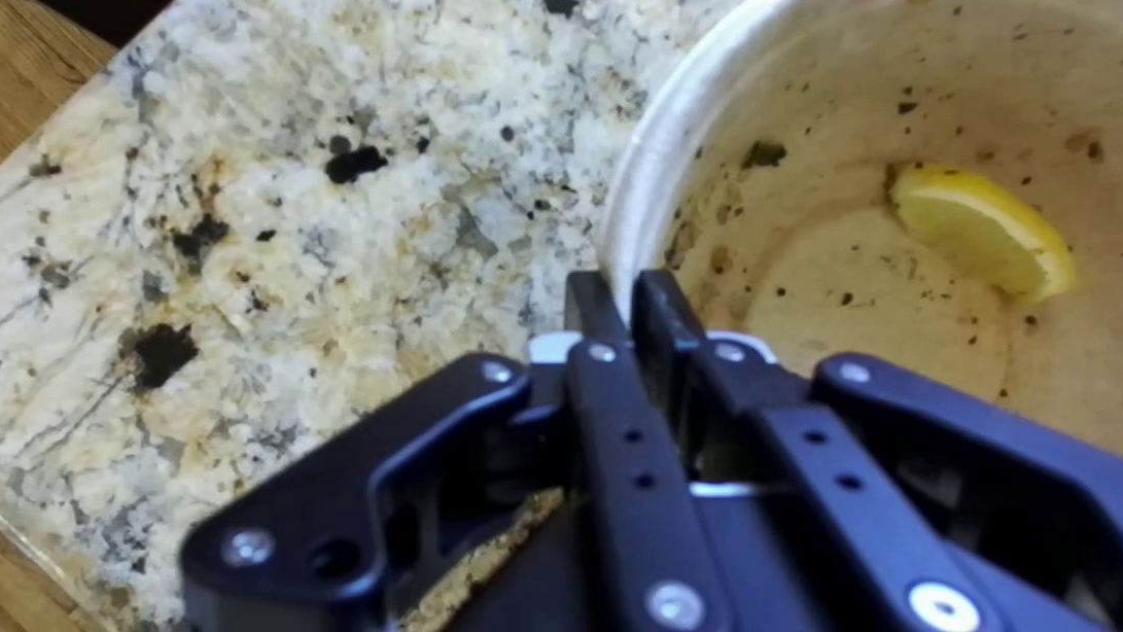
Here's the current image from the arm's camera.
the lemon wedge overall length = 5.8 cm
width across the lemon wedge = 2.5 cm
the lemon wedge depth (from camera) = 20.7 cm
